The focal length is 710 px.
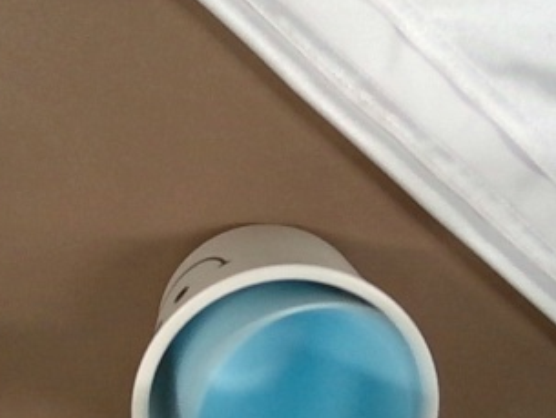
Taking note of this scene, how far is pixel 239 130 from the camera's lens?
0.280 m

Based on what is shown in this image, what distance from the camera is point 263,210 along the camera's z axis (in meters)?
0.286

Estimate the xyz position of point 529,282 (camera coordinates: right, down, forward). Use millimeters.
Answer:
(107, 31, 305)

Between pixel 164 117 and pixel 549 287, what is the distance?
0.177 meters

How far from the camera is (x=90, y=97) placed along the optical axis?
271mm

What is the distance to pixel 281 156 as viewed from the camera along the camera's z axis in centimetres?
28.4

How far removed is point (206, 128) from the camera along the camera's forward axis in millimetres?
278

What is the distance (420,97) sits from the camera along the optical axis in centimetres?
28.4

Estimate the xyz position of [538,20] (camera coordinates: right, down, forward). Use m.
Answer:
(0.101, -0.073, 0.285)

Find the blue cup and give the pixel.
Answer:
[288, 406]

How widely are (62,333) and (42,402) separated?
32mm

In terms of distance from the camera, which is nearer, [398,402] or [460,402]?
[398,402]

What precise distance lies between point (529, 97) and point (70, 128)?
0.182 m

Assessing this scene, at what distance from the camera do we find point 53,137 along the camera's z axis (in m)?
0.271

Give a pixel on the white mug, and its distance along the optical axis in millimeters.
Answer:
(239, 254), 238 millimeters

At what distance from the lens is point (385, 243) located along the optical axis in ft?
0.970

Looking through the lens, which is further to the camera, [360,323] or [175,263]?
[175,263]

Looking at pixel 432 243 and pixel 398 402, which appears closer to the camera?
pixel 398 402

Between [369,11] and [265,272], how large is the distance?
0.392 ft
